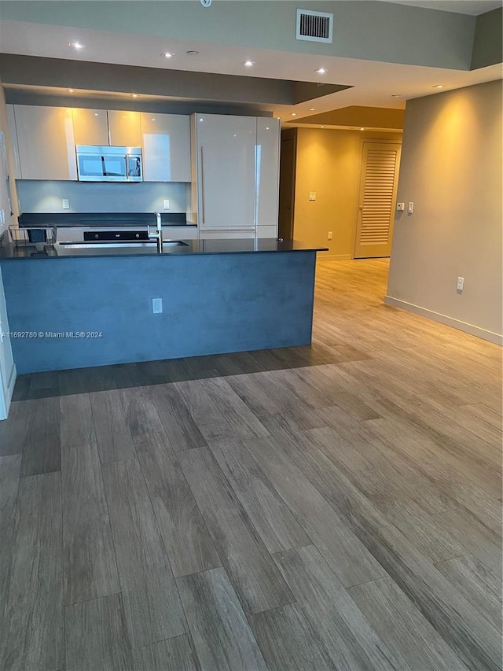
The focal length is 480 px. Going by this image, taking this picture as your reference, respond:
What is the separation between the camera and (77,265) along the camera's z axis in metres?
3.60

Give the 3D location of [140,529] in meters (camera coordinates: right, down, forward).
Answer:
(-0.47, 0.82, 2.04)

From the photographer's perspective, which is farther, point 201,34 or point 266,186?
point 266,186

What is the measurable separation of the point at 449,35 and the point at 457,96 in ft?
3.27

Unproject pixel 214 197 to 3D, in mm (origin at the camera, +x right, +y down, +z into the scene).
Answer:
(-457, -1695, 5895)

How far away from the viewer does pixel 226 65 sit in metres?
3.81

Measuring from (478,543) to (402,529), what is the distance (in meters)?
0.30

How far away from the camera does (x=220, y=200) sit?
19.5ft

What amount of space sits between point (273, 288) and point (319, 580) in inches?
108

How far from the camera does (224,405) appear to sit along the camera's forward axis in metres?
3.20

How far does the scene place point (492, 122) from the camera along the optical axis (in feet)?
14.3

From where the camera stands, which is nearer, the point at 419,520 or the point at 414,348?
the point at 419,520

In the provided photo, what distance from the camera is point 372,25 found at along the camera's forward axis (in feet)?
11.7

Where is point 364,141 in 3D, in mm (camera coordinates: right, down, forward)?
(2022, -3480, 8625)

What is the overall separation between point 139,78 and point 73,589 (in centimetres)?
514

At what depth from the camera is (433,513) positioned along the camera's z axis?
217cm

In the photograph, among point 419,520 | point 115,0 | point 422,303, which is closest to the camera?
point 419,520

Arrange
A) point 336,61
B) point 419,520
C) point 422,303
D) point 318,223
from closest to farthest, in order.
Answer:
point 419,520 → point 336,61 → point 422,303 → point 318,223

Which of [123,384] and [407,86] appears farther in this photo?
[407,86]

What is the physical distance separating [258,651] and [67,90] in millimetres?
5490

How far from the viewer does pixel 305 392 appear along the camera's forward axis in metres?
3.41

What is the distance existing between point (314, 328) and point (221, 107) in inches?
123

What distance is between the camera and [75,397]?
3.28 m
